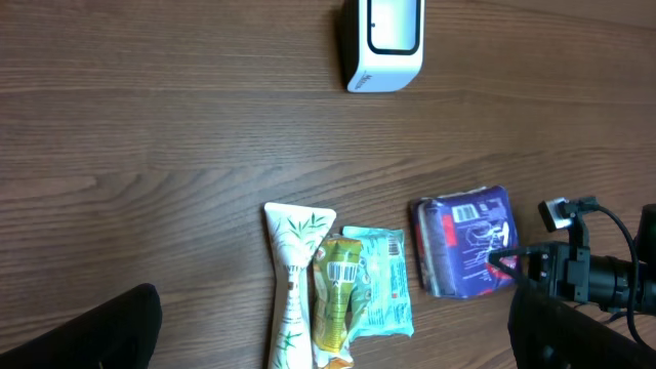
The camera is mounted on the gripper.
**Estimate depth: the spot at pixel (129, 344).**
8.2 centimeters

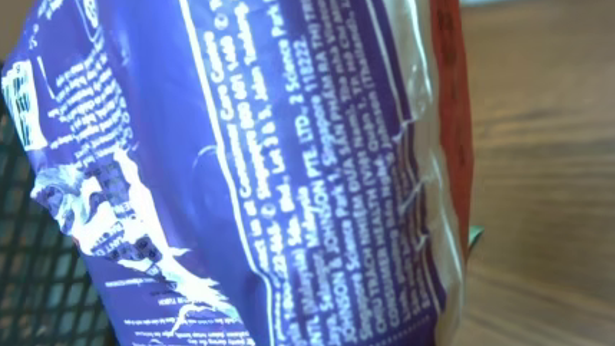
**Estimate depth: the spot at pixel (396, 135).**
6.6 centimeters

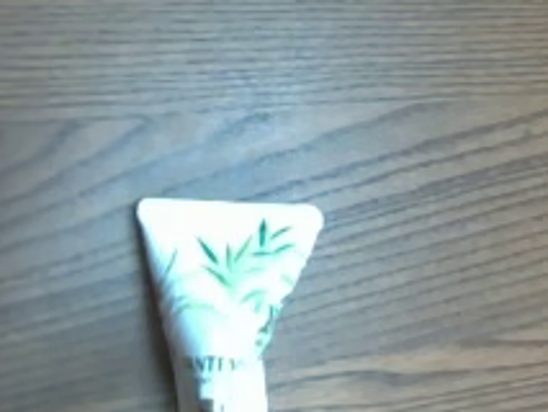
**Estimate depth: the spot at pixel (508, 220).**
41.7 centimeters

